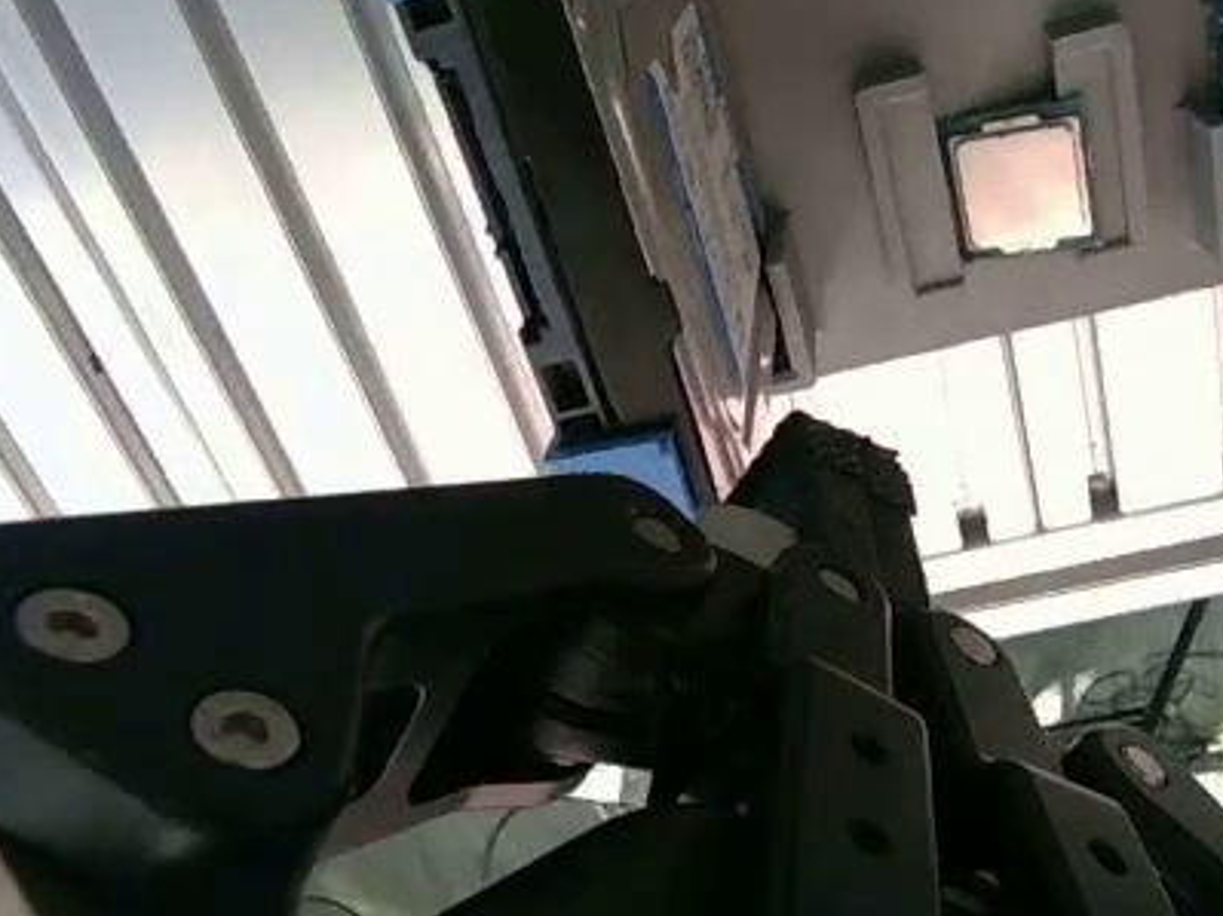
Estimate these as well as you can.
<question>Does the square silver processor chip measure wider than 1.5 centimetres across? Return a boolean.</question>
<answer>True</answer>
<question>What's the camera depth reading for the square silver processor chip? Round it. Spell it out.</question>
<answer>Thirty centimetres.</answer>
